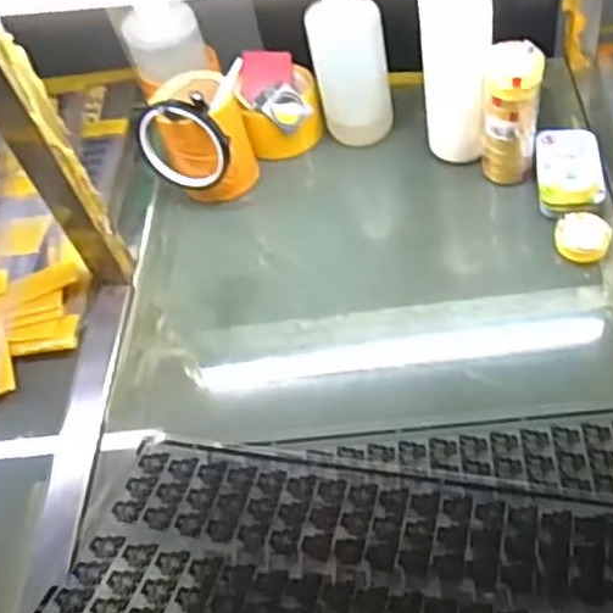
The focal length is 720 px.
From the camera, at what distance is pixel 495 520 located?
503 millimetres

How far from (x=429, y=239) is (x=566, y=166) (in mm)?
216

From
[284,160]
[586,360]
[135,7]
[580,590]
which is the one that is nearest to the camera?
[580,590]

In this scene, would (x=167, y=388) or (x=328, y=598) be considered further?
(x=167, y=388)

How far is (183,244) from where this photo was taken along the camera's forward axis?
762 millimetres

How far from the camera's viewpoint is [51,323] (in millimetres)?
693

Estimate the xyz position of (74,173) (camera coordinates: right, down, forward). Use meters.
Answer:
(-0.181, -0.107, 0.633)

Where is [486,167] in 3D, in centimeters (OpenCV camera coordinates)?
(18.8, -14.2, 71.8)

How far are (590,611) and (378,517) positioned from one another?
0.16m

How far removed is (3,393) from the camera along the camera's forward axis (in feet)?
2.15

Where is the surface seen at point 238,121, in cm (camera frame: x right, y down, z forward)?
(-6.1, -18.4, 74.4)

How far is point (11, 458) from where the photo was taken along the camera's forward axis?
1.994ft

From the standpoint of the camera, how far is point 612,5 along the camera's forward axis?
759 millimetres

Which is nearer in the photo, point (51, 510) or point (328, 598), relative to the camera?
point (328, 598)

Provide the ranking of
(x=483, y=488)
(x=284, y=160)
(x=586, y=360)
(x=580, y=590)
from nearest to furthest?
1. (x=580, y=590)
2. (x=483, y=488)
3. (x=586, y=360)
4. (x=284, y=160)

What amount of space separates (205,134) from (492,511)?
437 mm

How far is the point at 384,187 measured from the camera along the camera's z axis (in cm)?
84.4

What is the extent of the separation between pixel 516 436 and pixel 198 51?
50.2cm

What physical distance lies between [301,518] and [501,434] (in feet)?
0.54

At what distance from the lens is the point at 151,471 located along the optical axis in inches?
22.92

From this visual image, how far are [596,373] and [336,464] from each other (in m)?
0.23

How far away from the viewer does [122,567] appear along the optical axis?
0.52 meters

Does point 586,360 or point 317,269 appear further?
point 317,269
